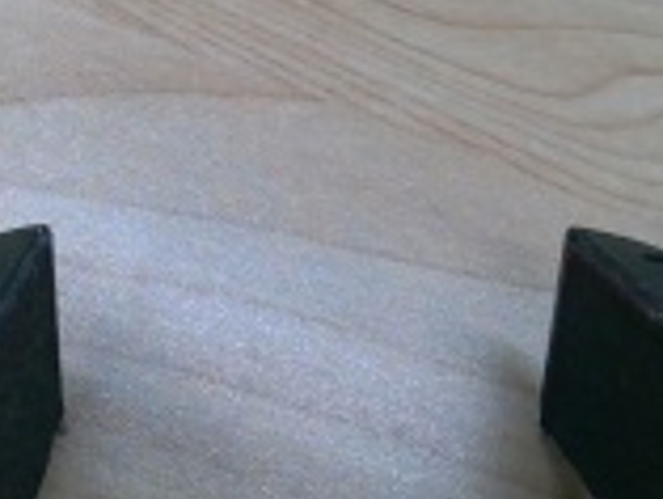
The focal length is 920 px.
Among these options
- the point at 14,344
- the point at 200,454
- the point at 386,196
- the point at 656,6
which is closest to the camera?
the point at 14,344

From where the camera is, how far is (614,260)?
0.291 feet

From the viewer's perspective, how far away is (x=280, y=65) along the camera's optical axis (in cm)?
13.5

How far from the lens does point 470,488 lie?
0.107 metres

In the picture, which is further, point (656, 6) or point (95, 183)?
point (656, 6)

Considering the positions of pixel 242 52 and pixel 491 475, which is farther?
pixel 242 52

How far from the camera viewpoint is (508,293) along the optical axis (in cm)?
12.0

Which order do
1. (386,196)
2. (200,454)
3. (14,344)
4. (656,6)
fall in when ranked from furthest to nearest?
(656,6), (386,196), (200,454), (14,344)

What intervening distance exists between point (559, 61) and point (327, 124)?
3.7 cm

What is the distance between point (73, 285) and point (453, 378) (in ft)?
0.159

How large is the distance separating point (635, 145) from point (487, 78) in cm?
2.3

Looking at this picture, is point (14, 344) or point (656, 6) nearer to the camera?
point (14, 344)

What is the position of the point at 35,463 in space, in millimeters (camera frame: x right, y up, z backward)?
(-28, -20, -85)

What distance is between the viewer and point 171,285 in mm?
115

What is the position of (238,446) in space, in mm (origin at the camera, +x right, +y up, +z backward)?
(-11, -23, -106)

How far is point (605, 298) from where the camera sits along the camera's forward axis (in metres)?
0.087

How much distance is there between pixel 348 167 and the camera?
12.7cm

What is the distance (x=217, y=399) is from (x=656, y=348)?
5.1 centimetres

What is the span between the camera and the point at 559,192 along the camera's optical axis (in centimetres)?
12.9

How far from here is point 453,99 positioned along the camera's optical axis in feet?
0.442

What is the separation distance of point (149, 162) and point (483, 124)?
47 millimetres

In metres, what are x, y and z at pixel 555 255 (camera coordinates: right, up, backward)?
(0.029, -0.001, -0.123)

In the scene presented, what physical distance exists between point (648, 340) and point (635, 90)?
0.224 feet
